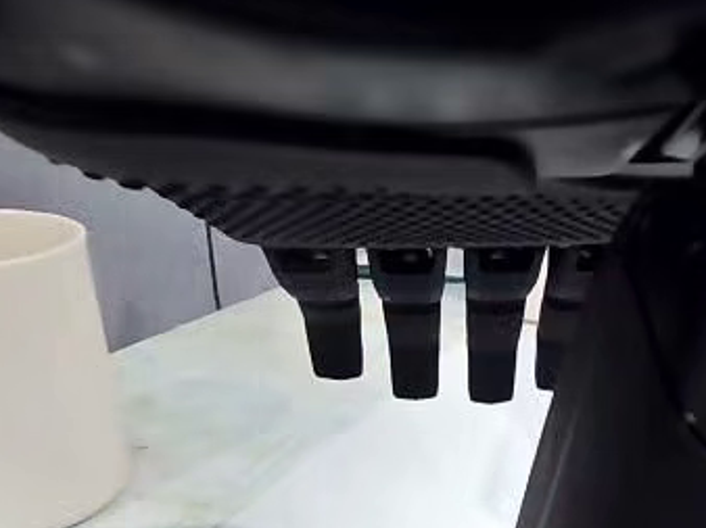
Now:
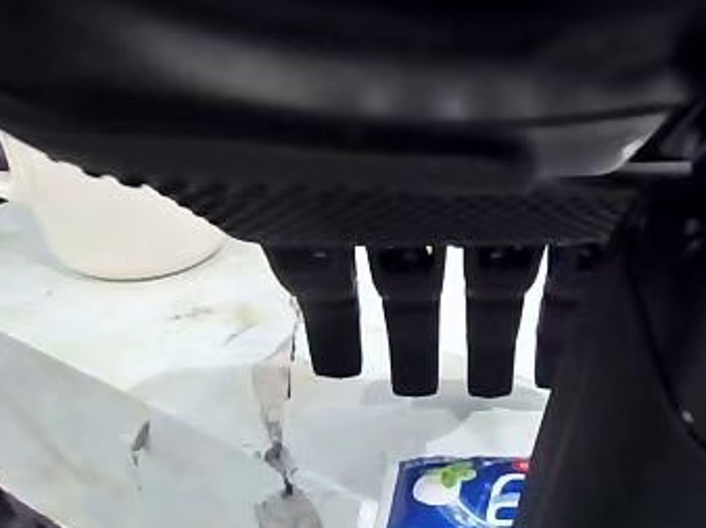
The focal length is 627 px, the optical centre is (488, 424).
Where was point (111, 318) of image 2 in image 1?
out of view
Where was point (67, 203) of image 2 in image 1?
out of view
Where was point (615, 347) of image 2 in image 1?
on the gripper
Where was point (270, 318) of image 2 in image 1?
out of view
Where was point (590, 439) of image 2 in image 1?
on the gripper
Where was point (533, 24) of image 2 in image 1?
on the gripper
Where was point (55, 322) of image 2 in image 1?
out of view
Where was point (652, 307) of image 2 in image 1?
on the gripper
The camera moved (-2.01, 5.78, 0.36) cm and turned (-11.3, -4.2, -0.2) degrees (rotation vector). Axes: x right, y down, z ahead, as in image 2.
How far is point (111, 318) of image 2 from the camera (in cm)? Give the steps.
Same point in image 1: out of view, so can't triangulate
Depth by eye ≈ 25.9 cm
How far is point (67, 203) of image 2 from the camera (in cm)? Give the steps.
Same point in image 1: out of view, so can't triangulate
Depth by eye ≈ 24.9 cm
